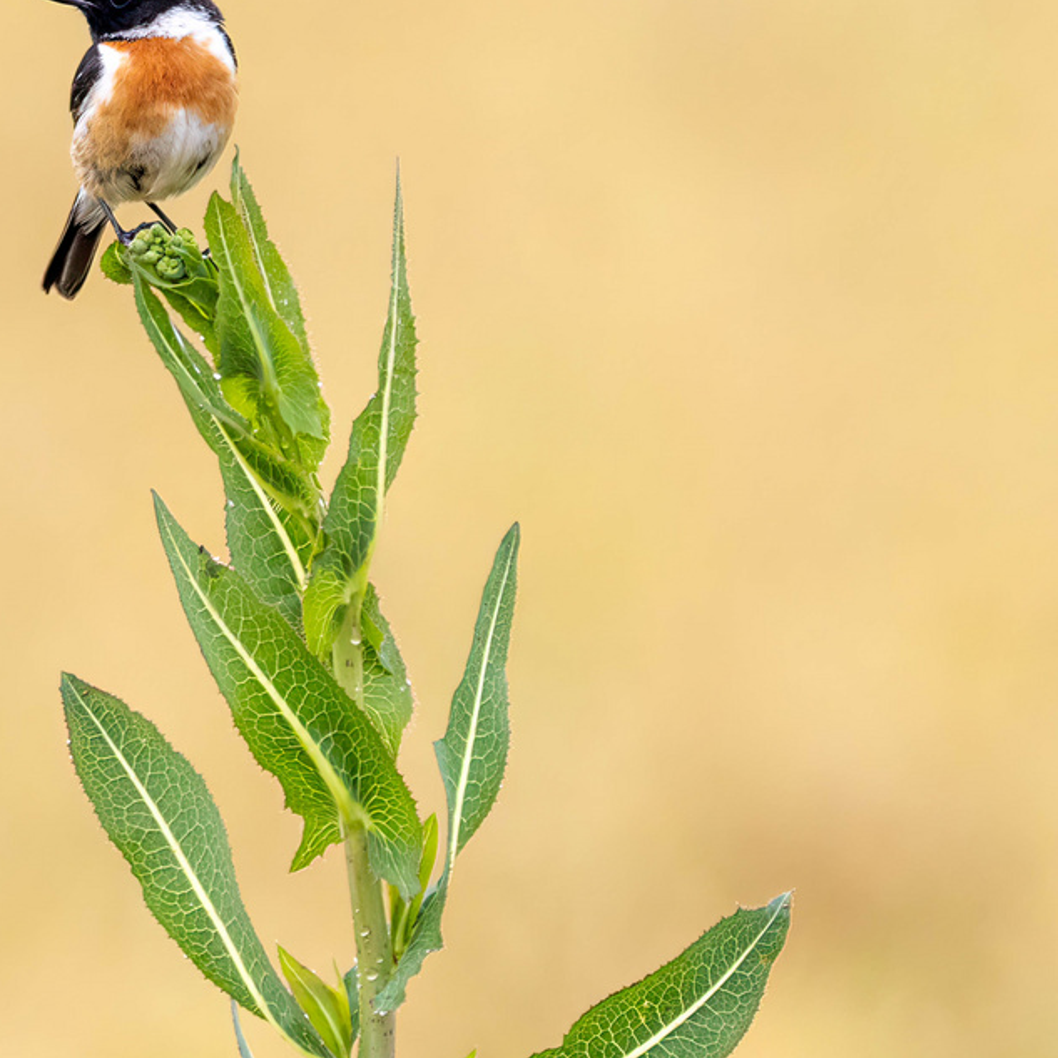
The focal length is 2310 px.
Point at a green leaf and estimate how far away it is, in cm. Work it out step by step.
Pixel: (363, 468)
Edges: (321, 652), (400, 183)
Size in pixels = sqrt((400 - 321)^2 + (652 - 183)^2) = 476 px
Real size ≈ 13.9 cm
Distance = focal length * real size / size in pixels = 2310 * 13.9 / 476 = 67.5 cm
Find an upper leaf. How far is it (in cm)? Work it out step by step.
Pixel: (470, 751)
Edges: (391, 1012), (517, 527)
Size in pixels = sqrt((517 - 391)^2 + (1012 - 527)^2) = 501 px
Real size ≈ 15.2 cm
Distance = focal length * real size / size in pixels = 2310 * 15.2 / 501 = 70.1 cm
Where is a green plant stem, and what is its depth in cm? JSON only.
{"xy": [376, 1038], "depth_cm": 67.0}
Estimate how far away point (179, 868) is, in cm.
69.3
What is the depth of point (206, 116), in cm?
99.7
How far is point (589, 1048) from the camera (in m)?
0.651
